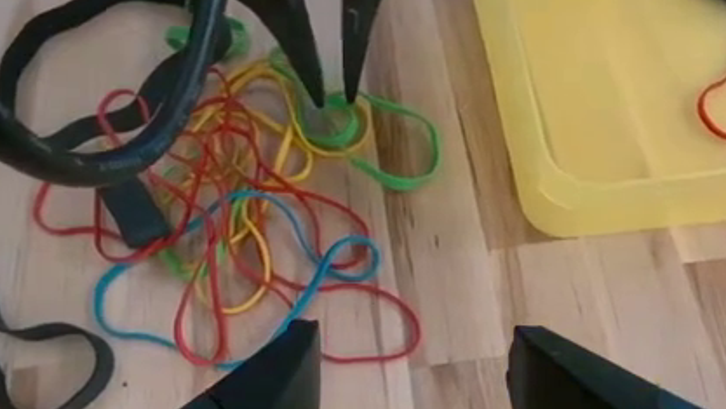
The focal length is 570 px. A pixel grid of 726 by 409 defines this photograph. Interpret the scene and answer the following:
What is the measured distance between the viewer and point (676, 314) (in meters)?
0.242

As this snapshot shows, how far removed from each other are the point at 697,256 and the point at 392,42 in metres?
0.188

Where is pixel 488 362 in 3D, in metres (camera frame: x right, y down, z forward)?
(0.054, 0.068, 0.237)

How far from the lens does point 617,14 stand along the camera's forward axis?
318 mm

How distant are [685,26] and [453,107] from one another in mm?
138

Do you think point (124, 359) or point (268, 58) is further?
point (268, 58)

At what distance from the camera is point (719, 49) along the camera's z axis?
30.4 cm

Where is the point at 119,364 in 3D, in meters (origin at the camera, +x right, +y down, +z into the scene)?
(-0.107, 0.070, 0.243)

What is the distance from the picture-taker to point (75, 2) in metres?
0.332

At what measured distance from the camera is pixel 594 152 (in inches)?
11.03

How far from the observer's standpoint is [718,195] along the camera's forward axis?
23.4 cm

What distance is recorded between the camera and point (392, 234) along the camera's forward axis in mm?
266

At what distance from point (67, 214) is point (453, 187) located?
0.191 meters

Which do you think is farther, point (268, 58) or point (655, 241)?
point (268, 58)

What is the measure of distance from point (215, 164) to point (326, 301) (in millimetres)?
92

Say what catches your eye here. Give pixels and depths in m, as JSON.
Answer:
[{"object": "yellow bin", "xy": [636, 86], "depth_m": 0.296}]

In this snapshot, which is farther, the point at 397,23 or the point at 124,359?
the point at 397,23

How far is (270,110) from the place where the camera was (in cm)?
30.0
